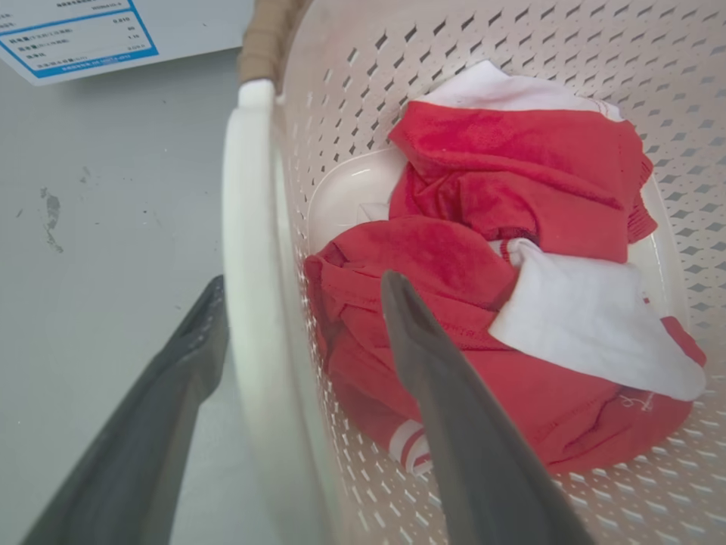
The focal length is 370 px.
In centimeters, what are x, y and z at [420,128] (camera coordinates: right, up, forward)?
(3.2, 8.2, 21.3)

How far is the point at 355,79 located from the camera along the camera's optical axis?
161mm

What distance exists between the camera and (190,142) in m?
0.241

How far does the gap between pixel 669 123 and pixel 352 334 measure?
245mm

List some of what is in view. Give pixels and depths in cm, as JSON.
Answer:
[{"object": "blue label", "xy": [55, 30], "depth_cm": 16.1}]

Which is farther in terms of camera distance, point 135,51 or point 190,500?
point 190,500

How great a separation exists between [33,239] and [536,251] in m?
0.309

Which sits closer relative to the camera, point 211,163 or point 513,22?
point 513,22

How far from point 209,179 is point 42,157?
0.120 m

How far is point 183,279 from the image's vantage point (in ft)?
0.776

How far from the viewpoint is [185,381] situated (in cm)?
6.8

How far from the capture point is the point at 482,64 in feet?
0.633

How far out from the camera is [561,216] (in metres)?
0.197

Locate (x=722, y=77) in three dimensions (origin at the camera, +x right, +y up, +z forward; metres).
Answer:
(0.200, 0.108, 0.213)

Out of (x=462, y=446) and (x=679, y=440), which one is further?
(x=679, y=440)

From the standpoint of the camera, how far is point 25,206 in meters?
0.223

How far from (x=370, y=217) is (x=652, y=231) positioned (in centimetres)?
18.0

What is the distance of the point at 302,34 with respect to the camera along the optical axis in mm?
106
